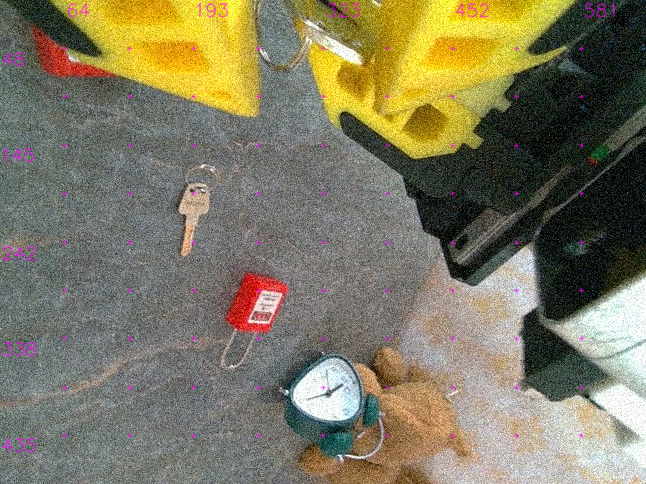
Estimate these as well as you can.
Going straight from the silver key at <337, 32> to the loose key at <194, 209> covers 197 mm.
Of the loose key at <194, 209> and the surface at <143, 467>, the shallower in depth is the loose key at <194, 209>.
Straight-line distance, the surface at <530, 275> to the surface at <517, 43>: 659 mm.
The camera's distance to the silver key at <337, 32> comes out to 96 mm.
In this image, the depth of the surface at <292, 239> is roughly 360 mm.
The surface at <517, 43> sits 61 mm from the camera.
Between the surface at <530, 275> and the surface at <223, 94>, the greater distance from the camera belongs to the surface at <530, 275>.
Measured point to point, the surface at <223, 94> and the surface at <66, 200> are 176 mm apart.
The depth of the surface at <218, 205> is 285 mm.
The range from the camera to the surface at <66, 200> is 211 mm.
